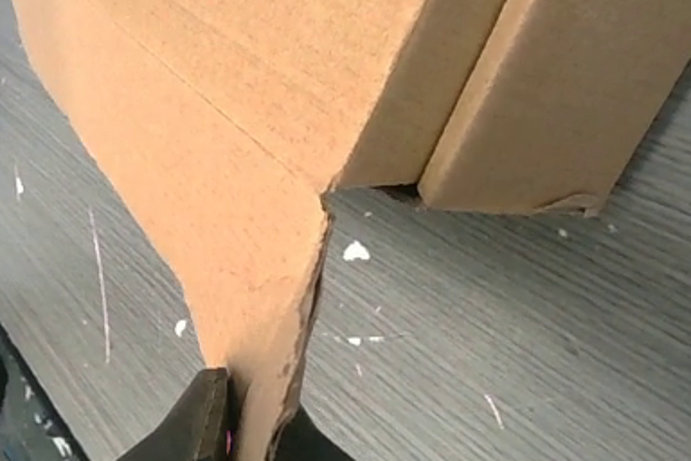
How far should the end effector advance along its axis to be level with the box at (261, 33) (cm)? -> approx. 4.3 cm
